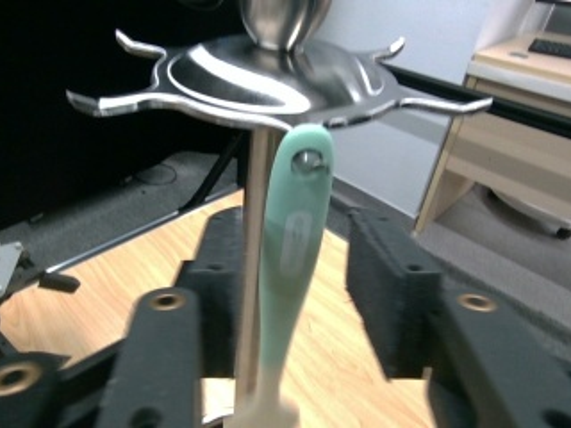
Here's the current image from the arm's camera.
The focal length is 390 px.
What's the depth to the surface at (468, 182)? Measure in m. 1.906 m.
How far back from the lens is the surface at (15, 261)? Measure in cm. 35.8 cm.
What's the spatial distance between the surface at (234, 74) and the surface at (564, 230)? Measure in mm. 2018 mm.
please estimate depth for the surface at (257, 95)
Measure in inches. 4.3 in.
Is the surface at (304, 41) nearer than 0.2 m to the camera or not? Yes.
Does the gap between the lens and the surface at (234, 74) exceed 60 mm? Yes.
